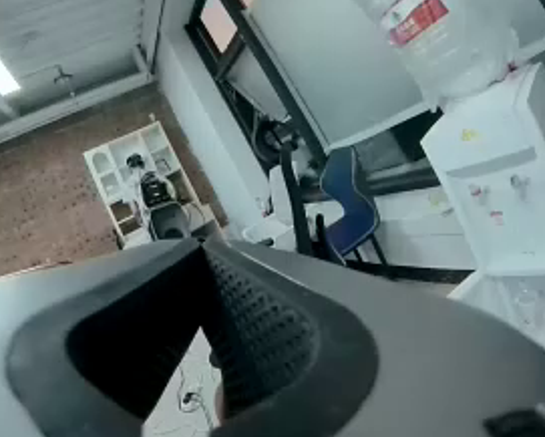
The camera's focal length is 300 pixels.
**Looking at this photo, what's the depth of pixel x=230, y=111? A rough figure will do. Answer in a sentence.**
From the viewpoint of this photo, pixel x=230, y=111 is 2.9 meters away.

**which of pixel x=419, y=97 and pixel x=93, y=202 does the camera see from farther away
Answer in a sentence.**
Of the two, pixel x=419, y=97 and pixel x=93, y=202, the farther is pixel x=93, y=202.

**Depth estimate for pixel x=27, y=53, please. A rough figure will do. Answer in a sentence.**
The scene depth at pixel x=27, y=53 is 1.9 meters.

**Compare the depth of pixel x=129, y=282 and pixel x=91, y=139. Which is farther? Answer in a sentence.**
Of the two, pixel x=129, y=282 and pixel x=91, y=139, the farther is pixel x=91, y=139.

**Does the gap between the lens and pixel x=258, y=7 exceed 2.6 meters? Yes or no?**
No

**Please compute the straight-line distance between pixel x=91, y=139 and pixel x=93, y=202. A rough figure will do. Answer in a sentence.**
As the crow flies, pixel x=91, y=139 to pixel x=93, y=202 is 0.8 meters.

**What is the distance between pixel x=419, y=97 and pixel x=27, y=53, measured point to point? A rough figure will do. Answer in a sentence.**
In the real scene, pixel x=419, y=97 and pixel x=27, y=53 are separated by 3.2 meters, point to point.

